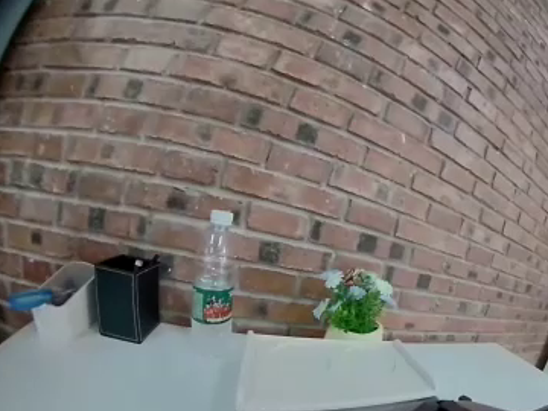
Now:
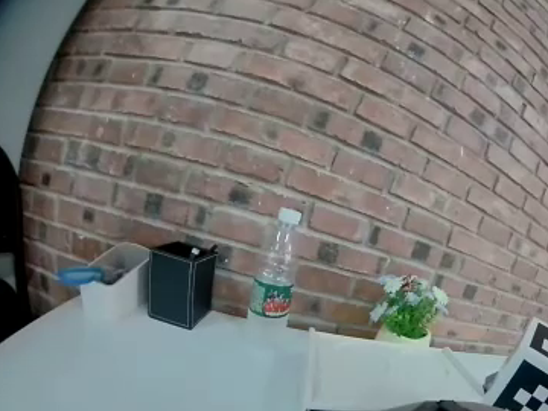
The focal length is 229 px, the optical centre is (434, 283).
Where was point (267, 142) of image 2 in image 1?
[201, 144]
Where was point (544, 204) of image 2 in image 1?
[495, 188]
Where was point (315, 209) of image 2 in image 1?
[253, 208]
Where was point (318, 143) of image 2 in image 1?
[252, 140]
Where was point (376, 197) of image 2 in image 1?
[315, 190]
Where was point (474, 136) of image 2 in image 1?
[416, 122]
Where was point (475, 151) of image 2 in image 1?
[418, 137]
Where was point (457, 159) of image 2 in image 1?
[399, 146]
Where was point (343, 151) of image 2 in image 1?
[277, 146]
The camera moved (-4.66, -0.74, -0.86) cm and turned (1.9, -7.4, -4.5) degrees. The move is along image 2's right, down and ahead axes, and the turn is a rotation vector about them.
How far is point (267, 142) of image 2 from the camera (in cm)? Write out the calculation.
In image 1: (201, 144)
Lens distortion: too large to triangulate
Depth by eye ≈ 31.7 cm
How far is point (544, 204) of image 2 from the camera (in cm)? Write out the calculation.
In image 1: (495, 188)
Lens distortion: too large to triangulate
Depth by eye ≈ 65.5 cm
